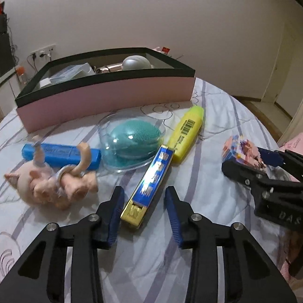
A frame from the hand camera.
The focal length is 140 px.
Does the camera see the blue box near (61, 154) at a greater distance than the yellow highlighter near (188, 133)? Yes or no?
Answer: no
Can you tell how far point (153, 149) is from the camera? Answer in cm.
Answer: Roughly 13.7 cm from the viewpoint.
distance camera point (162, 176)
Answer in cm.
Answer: 11.6 cm from the camera.
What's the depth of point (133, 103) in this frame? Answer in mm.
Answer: Looks like 205 mm.
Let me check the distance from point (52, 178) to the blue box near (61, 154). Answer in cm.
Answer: I'd say 4.7 cm.
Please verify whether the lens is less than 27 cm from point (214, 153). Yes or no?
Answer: yes
